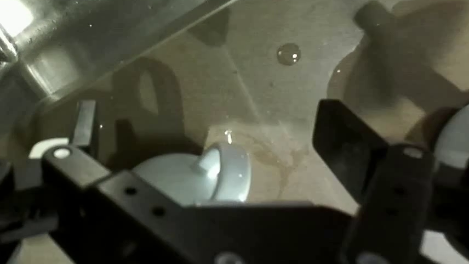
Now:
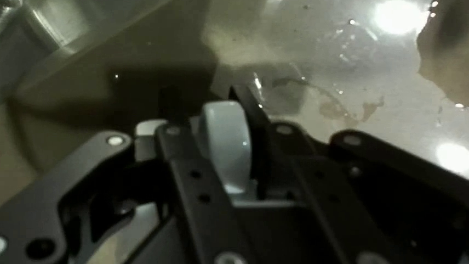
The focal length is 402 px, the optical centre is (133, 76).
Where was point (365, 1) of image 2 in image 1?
[280, 69]
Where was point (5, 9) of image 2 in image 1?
[2, 63]
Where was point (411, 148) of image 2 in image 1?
[336, 192]
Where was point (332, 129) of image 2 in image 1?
[268, 174]
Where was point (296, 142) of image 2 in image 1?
on the gripper
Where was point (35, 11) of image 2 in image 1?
[29, 66]
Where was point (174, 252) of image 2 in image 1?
on the gripper
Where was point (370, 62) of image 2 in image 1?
[291, 117]
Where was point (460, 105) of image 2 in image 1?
hidden
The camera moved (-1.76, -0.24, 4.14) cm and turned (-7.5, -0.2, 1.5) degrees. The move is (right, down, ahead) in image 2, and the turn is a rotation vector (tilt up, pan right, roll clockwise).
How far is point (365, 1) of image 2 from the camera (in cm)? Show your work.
Match in image 1: (280, 69)
Lens distortion: small
With the camera's turn undone = (280, 69) rotated by (7.5, 0.2, -1.5) degrees = (282, 12)
Shift in x = 282 − 365 = -83 px
Pixels from centre = 282 − 133 = 149 px
Depth = (focal length × move right − pixels from centre × move ahead) / shift = (402 × (-1.76) − 149 × 4.14) / (-83) = (-707.52 − 616.86) / (-83) = -1324.38 / (-83) = 16.0 cm
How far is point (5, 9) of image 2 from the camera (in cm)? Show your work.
Match in image 1: (2, 63)
Lens distortion: small
With the camera's turn undone = (2, 63) rotated by (7.5, 0.2, -1.5) degrees = (1, 13)
Shift in x = 1 − 5 = -4 px, too small to triangulate
Depth by eye ≈ 33.8 cm
